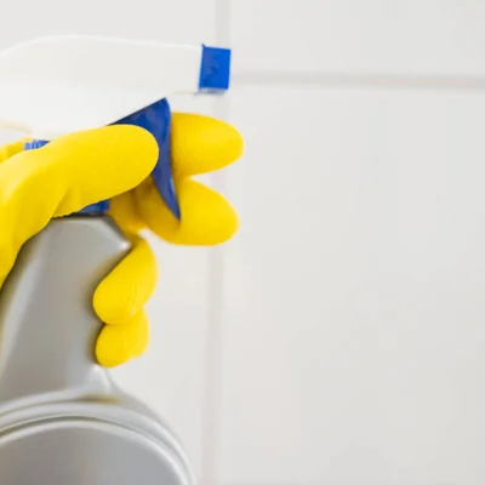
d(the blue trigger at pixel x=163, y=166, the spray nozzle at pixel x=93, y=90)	5 cm.
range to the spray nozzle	53 cm.
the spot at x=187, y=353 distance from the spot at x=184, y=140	24 cm.
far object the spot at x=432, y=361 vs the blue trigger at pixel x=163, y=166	The spot at x=432, y=361.
